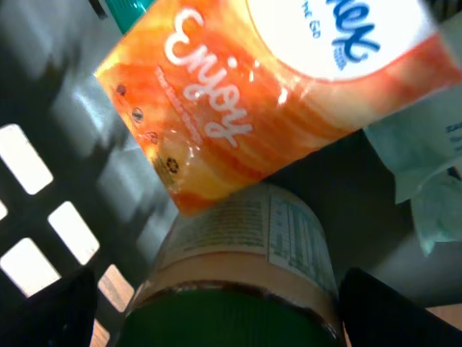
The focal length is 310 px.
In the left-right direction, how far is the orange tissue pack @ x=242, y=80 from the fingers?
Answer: right 0.3 inches
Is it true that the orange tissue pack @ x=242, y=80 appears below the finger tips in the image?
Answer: no
